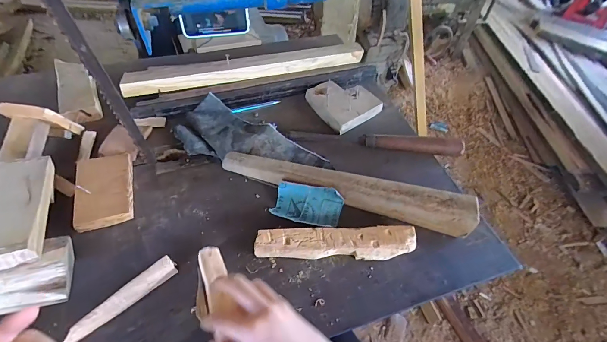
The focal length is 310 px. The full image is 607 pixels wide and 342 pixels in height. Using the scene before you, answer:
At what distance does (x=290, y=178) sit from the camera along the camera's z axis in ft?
1.462

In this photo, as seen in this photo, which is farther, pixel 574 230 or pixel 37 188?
pixel 574 230

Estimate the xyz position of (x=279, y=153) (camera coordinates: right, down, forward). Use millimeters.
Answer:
(-39, -29, 503)

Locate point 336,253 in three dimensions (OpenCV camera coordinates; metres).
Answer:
(0.042, 0.105, 0.390)

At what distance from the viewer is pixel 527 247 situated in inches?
50.25

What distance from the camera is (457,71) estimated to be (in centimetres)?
200.6

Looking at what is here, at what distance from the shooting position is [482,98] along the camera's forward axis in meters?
1.838

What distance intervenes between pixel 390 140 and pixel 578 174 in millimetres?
1392

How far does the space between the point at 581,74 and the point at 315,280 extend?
7.482 ft

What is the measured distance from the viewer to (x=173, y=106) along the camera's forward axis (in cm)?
54.9

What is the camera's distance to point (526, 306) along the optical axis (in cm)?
112.1

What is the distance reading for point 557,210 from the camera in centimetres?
137.7

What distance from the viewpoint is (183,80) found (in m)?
0.574

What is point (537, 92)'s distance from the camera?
5.468 ft

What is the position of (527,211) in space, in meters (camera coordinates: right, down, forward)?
(1.019, 0.183, 1.385)

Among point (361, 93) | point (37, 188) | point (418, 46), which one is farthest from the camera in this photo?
point (418, 46)

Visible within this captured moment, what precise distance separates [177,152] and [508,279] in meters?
1.290

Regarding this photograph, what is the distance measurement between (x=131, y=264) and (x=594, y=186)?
69.64 inches

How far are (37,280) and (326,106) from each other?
1.531 ft

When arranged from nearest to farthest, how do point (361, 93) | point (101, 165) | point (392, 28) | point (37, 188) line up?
point (37, 188) → point (101, 165) → point (361, 93) → point (392, 28)

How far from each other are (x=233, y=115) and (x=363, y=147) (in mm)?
242

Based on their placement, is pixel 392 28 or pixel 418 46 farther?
pixel 392 28

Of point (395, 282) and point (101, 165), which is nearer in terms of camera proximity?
point (395, 282)
